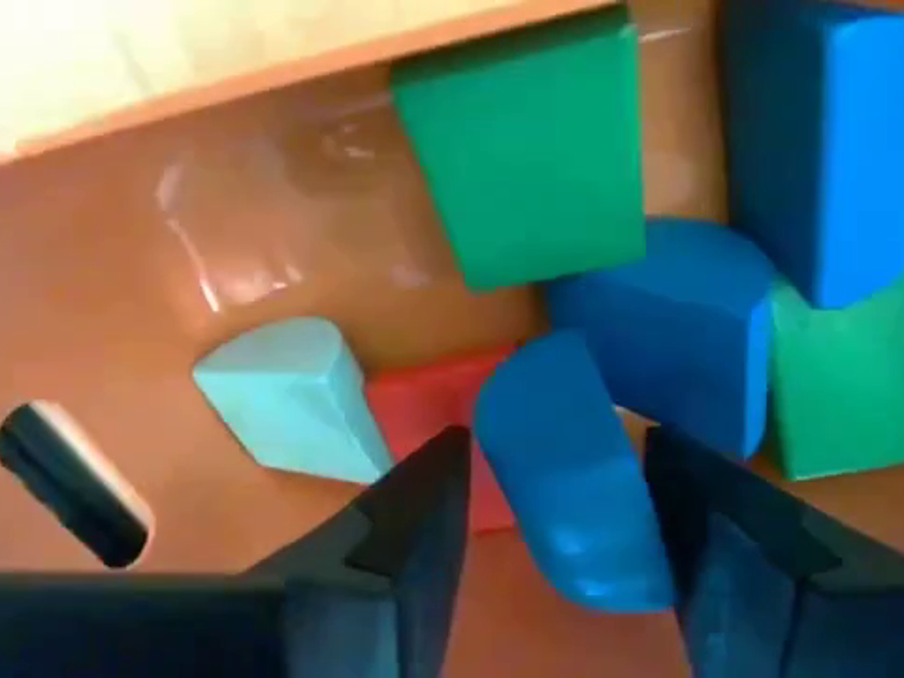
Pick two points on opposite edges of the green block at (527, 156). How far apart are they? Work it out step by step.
Real size ~ 2.9 cm
Edges: (427, 180), (640, 130)
Size in the image = sqrt((640 - 427)**2 + (180 - 130)**2) = 219 px
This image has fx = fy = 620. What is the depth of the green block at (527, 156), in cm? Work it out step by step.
Depth = focal length * real size / size in the image = 620 * 2.9 / 219 = 8.2 cm
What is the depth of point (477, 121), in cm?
7.9
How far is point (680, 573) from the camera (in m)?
0.09
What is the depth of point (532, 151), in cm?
8.2
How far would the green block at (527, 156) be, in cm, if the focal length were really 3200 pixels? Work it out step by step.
Depth = focal length * real size / size in the image = 3200 * 2.9 / 219 = 42.4 cm
